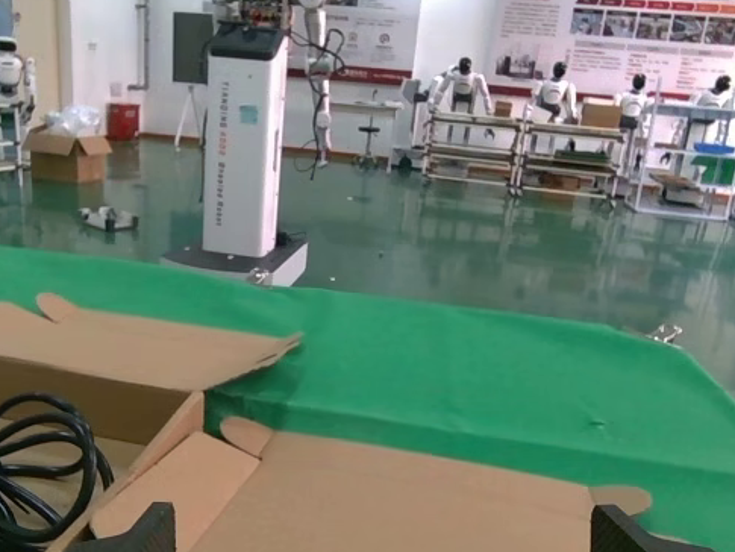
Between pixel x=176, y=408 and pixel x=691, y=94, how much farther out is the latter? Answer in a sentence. From the camera, pixel x=691, y=94 is more distant than pixel x=176, y=408 by 18.5 ft.
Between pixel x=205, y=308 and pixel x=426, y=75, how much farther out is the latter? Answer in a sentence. From the camera, pixel x=426, y=75 is more distant than pixel x=205, y=308 by 18.5 ft.
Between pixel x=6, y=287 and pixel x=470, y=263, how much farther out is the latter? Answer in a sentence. From the camera, pixel x=470, y=263 is more distant than pixel x=6, y=287 by 10.2 ft.
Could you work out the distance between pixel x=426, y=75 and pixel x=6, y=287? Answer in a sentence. The vector from pixel x=426, y=75 to pixel x=6, y=287 has a length of 20.1 ft.
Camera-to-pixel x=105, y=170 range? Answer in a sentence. Seen from the camera, pixel x=105, y=170 lies at a depth of 18.0 ft.
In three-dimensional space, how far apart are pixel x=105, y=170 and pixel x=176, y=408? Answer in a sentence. Pixel x=105, y=170 and pixel x=176, y=408 sit about 18.6 ft from each other.
